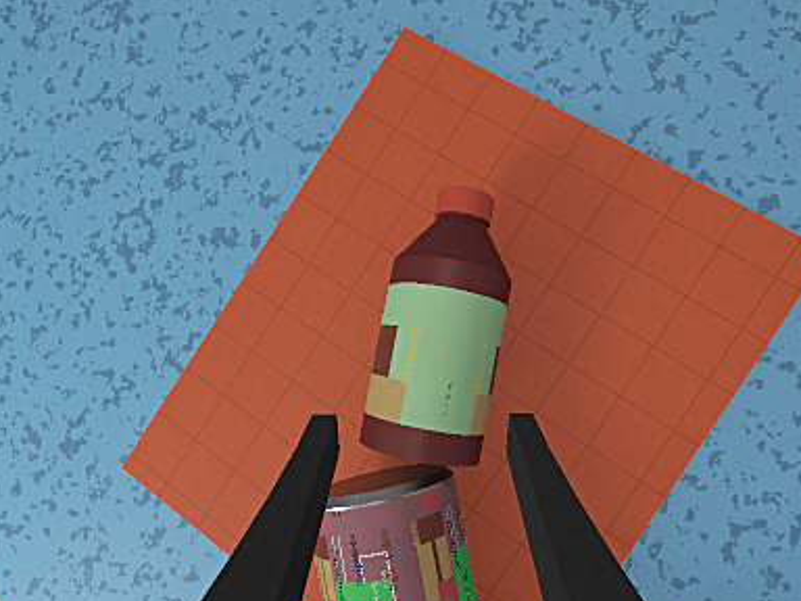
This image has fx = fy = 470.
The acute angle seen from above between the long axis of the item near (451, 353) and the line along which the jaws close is 79 deg.
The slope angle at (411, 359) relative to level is 12 deg.
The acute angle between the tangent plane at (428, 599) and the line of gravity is 55 deg.
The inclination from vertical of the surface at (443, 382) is 72 deg.
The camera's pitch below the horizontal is 74 deg.
